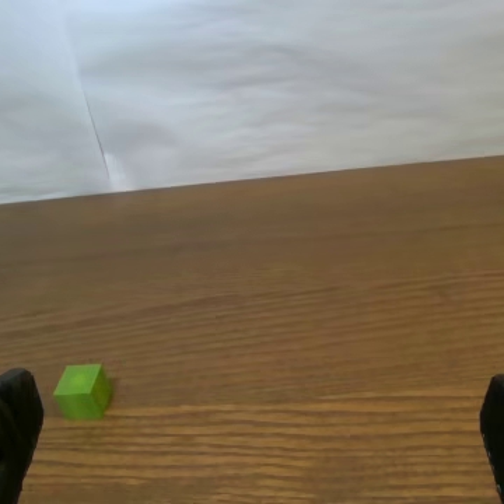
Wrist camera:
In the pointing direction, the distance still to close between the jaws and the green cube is 15.5cm.
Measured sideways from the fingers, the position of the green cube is 12.4cm left.
